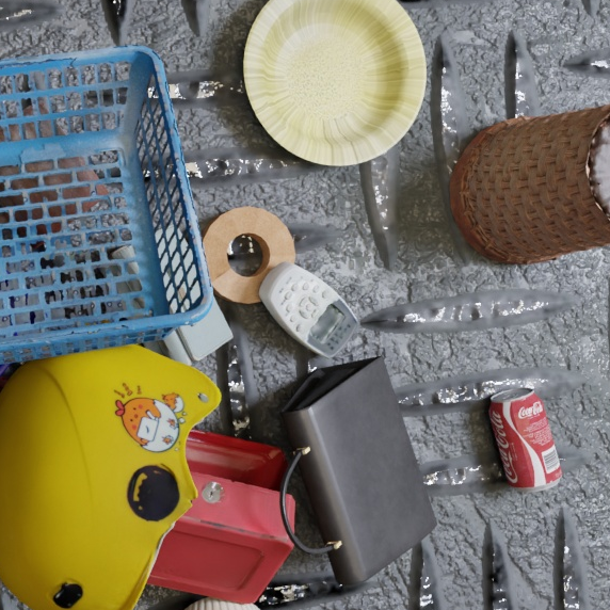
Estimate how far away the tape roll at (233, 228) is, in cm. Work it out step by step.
Edges: (249, 206), (249, 304)
True size across the line of sight ≈ 9.6 cm
Size in pixels = 304 - 206 = 98 px
Focal length ≈ 980 px
Distance from the camera = focal length * true size / size in pixels = 980 * 9.6 / 98 = 96.0 cm
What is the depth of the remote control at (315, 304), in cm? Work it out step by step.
Edges: (268, 273), (347, 342)
True size across the line of sight ≈ 10.2 cm
Size in pixels = sqrt((347 - 268)^2 + (342 - 273)^2) = 105 px
Distance from the camera = focal length * true size / size in pixels = 980 * 10.2 / 105 = 95.2 cm
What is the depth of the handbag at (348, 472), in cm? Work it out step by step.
Edges: (322, 367), (388, 564)
True size across the line of sight ≈ 18.9 cm
Size in pixels = sqrt((388 - 322)^2 + (564 - 367)^2) = 208 px
Distance from the camera = focal length * true size / size in pixels = 980 * 18.9 / 208 = 89.0 cm
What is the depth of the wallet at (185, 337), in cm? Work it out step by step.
Edges: (125, 245), (193, 363)
True size across the line of sight ≈ 12.7 cm
Size in pixels = sqrt((193 - 125)^2 + (363 - 245)^2) = 136 px
Distance from the camera = focal length * true size / size in pixels = 980 * 12.7 / 136 = 91.5 cm
